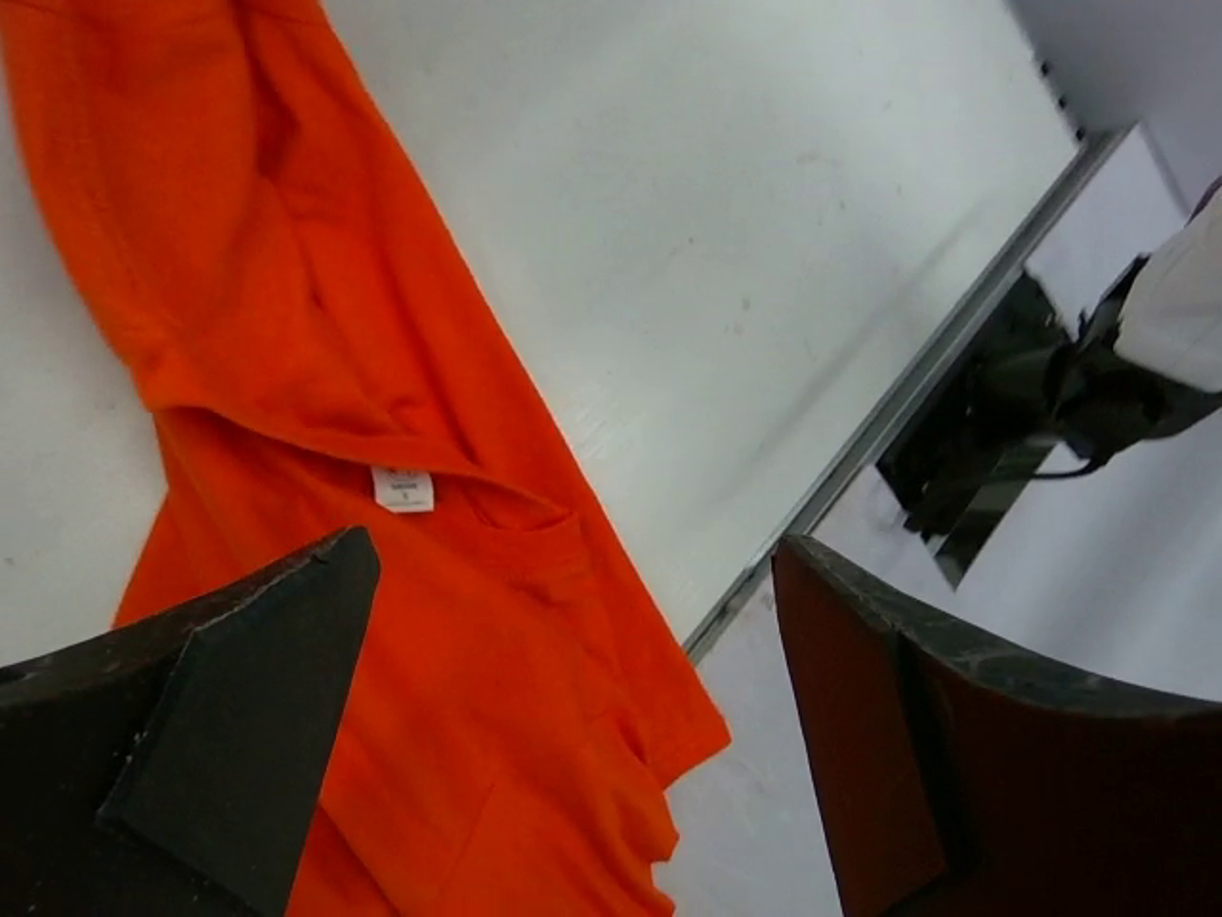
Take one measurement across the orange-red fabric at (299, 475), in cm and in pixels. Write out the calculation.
Real size ≈ 17.6 cm
Opposite edges: (137, 566), (514, 355)
Apparent size = √((514 − 137)² + (566 − 355)²) = 432 px
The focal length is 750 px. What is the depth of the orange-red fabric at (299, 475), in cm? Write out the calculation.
Distance = focal length × real size ÷ apparent size = 750 × 17.6 ÷ 432 = 30.6 cm
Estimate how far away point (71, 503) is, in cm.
28.5
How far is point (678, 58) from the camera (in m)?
0.406
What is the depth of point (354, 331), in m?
0.321
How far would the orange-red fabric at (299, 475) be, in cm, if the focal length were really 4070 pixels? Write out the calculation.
Distance = focal length × real size ÷ apparent size = 4070 × 17.6 ÷ 432 = 165.8 cm
